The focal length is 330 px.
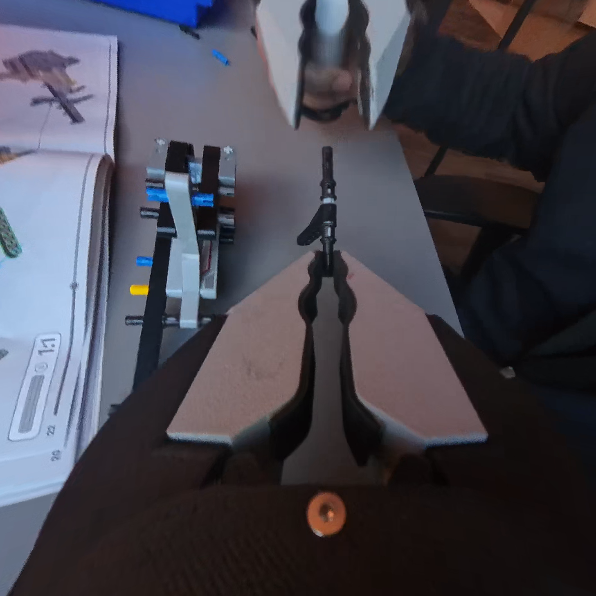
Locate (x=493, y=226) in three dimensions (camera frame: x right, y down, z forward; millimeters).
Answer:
(270, -99, 422)

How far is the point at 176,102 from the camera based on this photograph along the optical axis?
297 millimetres

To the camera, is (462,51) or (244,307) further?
(462,51)

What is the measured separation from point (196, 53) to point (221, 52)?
29mm

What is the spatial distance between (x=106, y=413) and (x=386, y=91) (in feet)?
0.645

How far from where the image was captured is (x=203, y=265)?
7.11 inches

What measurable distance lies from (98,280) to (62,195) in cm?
5.0

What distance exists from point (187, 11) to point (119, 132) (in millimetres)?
217

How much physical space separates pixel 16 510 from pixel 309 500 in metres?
0.143

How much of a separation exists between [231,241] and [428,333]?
0.134 metres

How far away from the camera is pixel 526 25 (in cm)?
352.1

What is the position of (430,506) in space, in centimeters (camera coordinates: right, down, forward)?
(2.1, 3.2, 5.0)

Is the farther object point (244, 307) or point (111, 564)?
point (244, 307)

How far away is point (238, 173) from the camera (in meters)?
0.261

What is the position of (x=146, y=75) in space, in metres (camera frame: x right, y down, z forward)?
(-0.138, -0.208, 0.312)

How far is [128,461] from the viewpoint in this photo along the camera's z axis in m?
0.065

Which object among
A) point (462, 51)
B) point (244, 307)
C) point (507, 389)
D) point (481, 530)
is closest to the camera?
point (481, 530)

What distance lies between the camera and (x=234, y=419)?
0.070 meters

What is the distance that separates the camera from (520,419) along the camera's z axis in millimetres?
64

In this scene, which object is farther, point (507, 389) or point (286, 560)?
point (507, 389)

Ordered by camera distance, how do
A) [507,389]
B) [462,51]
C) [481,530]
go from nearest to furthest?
[481,530] → [507,389] → [462,51]

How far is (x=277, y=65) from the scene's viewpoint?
0.496 feet

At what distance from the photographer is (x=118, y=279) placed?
19.6 centimetres
